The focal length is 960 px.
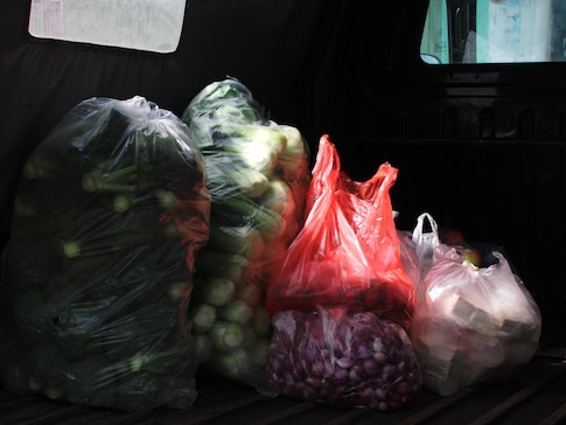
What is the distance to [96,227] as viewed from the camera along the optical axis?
8.82 feet

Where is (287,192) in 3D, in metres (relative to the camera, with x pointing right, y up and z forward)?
(0.02, 0.07, 3.13)

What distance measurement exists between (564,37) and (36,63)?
6.74 ft

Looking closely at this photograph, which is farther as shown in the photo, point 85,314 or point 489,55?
point 489,55

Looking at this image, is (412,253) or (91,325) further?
(412,253)

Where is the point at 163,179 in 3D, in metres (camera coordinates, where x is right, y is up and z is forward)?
(-0.34, 0.10, 2.75)

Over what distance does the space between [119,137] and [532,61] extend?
1.83m

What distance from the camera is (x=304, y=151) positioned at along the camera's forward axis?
330 centimetres

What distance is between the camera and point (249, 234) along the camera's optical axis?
3000 mm

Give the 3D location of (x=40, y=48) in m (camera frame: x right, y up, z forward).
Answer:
(-0.71, 0.48, 2.79)

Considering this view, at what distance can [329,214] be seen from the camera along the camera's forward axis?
309 centimetres

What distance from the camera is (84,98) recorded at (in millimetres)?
3036

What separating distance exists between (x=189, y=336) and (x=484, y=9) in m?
1.89

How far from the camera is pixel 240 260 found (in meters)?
2.99

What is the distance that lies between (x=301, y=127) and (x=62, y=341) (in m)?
1.70

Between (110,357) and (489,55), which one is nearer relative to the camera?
(110,357)

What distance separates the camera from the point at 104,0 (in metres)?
2.95

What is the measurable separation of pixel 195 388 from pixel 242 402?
15cm

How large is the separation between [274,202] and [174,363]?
0.63m

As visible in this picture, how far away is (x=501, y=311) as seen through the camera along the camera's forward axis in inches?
118

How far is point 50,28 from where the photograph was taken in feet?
9.25
